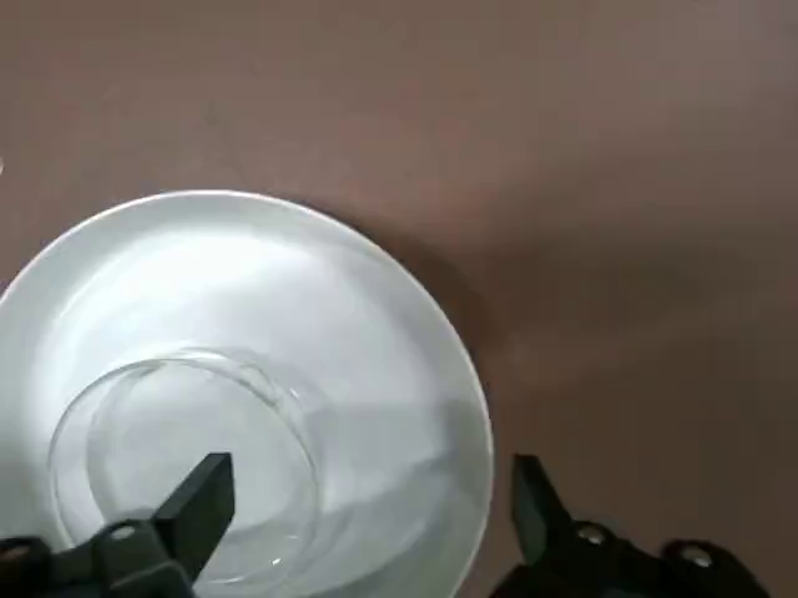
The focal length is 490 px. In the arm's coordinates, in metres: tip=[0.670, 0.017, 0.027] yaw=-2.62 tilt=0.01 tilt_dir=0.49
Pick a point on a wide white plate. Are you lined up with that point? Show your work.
Wide white plate: pixel (187, 268)
Spot straight below the gripper: (379, 443)
Offset right in the picture ≈ -0.065 m
Offset up in the picture ≈ 0.062 m
Picture right, in the arm's axes = (cos(yaw), sin(yaw)) = (cos(-2.62), sin(-2.62)) = (-0.867, -0.498)
Picture up, in the arm's axes = (-sin(yaw), cos(yaw)) = (0.498, -0.867)
Move = offset right * picture right + offset up * picture up = -0.065 * (-0.867, -0.498) + 0.062 * (0.498, -0.867) = (0.087, -0.021) m
Goal = tip + move = (0.670, 0.017) + (0.087, -0.021) = (0.757, -0.004) m
Distance to move = sqrt(0.087^2 + (-0.021)^2) = 0.089 m
Lined up (within 0.02 m)? 0.089 >= 0.02, so no
